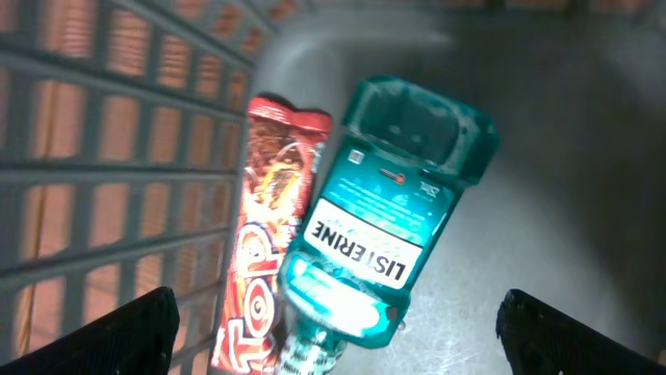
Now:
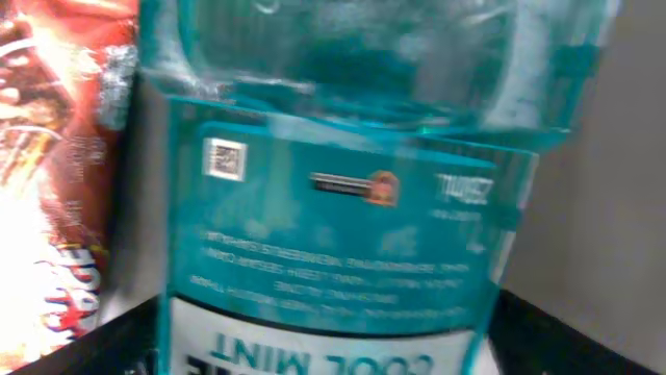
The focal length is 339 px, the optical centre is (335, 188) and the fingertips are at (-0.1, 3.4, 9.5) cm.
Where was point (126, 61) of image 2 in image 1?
[321, 148]
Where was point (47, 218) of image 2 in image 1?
[292, 205]
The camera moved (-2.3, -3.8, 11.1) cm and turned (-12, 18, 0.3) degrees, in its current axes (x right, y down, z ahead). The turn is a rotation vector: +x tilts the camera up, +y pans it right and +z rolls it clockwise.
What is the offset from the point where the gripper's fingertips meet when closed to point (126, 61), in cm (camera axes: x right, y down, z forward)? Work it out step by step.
Match in image 1: (321, 148)
Lens distortion: small
Without the rotation = (321, 148) rotated by (12, -18, -0.3) degrees = (205, 67)
Shift in x = 205 - 126 = 79 px
Pixels from centre = 205 - 335 = -130 px
Depth = (focal length · move right - pixels from centre · move ahead) / shift = (339 · (-2.3) - (-130) · 11.1) / 79 = (-779.7 - (-1443)) / 79 = 663.3 / 79 = 8.4 cm
Right of the camera = (x - centre x) · depth / focal length = (126 - 335) · 8.4 / 339 = -5.2 cm
Down from the camera = (y - centre y) · depth / focal length = (61 - 188) · 8.4 / 339 = -3.1 cm
From the fingertips = (right, down, depth) - fingertips = (-5.2, -3.1, 8.4) - (-0.1, 3.4, 9.5) = (-5.1, -6.5, -1.1) cm
Between the fingers? no
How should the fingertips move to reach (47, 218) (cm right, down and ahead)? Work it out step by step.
Match in image 1: (292, 205)
Lens distortion: small
Without the rotation = (292, 205) rotated by (12, -18, -0.3) degrees = (173, 132)
Shift in x = 173 - 47 = 126 px
Pixels from centre = 173 - 335 = -162 px
Depth = (focal length · move right - pixels from centre · move ahead) / shift = (339 · (-2.3) - (-162) · 11.1) / 126 = (-779.7 - (-1798.2)) / 126 = 1018.5 / 126 = 8.1 cm
Right of the camera = (x - centre x) · depth / focal length = (47 - 335) · 8.1 / 339 = -6.9 cm
Down from the camera = (y - centre y) · depth / focal length = (218 - 188) · 8.1 / 339 = 0.7 cm
From the fingertips = (right, down, depth) - fingertips = (-6.9, 0.7, 8.1) - (-0.1, 3.4, 9.5) = (-6.8, -2.7, -1.4) cm
Between the fingers? no
